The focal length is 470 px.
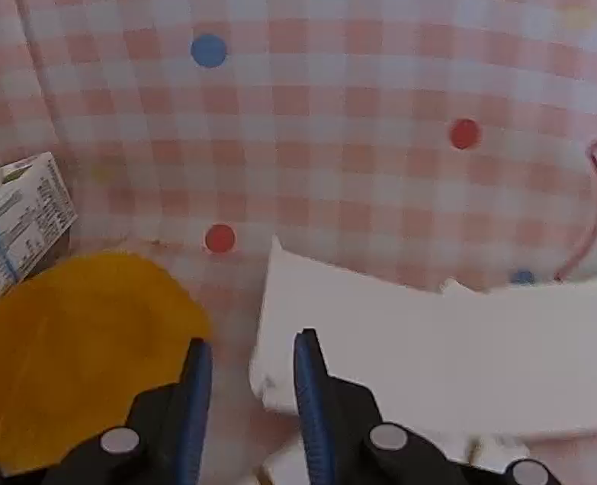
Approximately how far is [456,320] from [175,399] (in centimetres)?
15.2

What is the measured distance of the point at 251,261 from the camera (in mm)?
224

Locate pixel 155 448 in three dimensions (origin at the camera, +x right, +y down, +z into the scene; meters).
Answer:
(-0.025, 0.038, 0.077)

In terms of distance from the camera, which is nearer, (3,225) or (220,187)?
(3,225)

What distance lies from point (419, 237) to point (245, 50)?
0.119m

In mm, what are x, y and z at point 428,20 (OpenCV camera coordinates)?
(54, -88, 168)

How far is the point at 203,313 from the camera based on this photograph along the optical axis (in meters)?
0.193

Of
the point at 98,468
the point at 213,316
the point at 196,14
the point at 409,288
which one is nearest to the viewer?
the point at 98,468

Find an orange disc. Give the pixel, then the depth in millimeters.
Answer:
(75, 350), 161 millimeters

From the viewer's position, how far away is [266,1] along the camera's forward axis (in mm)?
167

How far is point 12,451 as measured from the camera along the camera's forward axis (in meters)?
0.123

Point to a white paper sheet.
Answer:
(463, 358)

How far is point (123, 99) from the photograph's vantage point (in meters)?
0.196

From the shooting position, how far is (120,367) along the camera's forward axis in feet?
0.539

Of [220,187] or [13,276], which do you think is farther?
[220,187]

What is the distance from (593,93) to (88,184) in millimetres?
254

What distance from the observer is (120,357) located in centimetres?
16.6

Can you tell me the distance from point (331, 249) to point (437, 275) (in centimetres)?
5.5

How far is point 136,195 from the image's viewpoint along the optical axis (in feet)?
0.761
